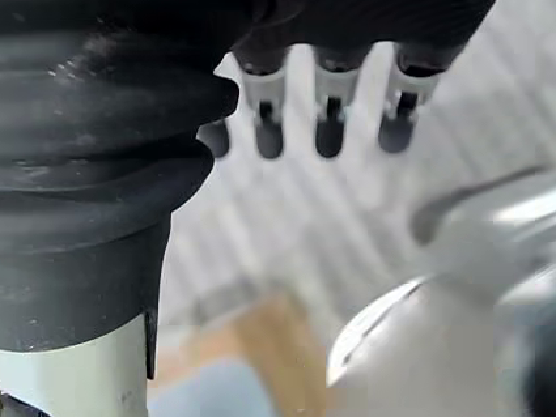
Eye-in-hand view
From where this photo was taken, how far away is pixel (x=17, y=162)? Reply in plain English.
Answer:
Approximately 6.1 centimetres.
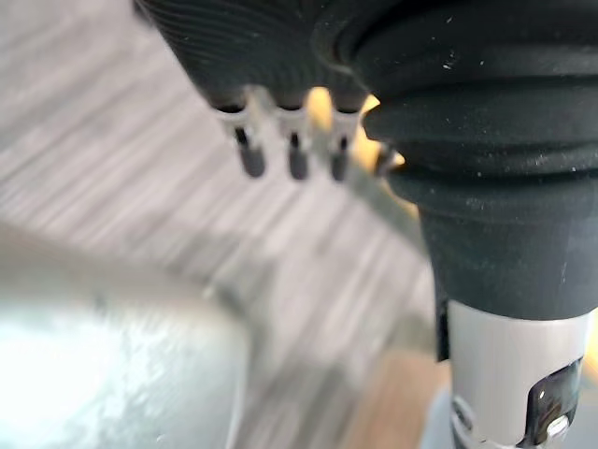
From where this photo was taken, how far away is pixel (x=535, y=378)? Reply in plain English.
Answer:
Approximately 8.5 centimetres.
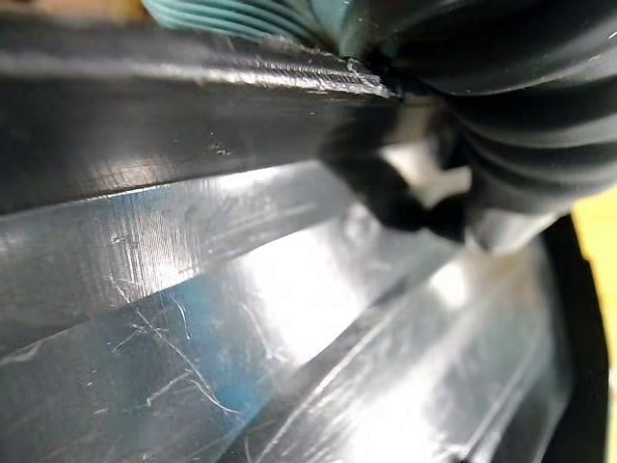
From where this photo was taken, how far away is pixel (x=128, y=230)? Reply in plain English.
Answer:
Approximately 6.9 centimetres.
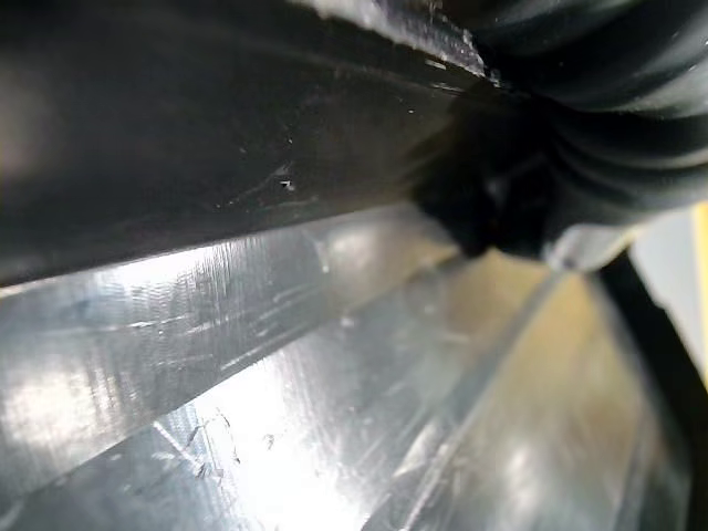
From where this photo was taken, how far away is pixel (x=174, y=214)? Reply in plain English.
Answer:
Approximately 7.2 centimetres.
